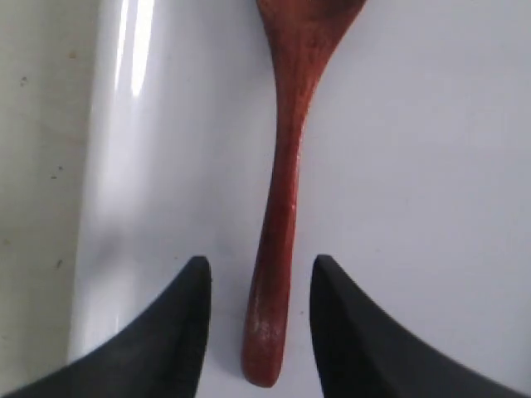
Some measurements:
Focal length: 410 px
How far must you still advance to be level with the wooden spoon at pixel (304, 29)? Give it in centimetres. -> 2.9 cm
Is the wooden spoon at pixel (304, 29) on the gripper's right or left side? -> Right
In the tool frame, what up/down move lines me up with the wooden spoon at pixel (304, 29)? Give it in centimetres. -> Up: 7.2 cm
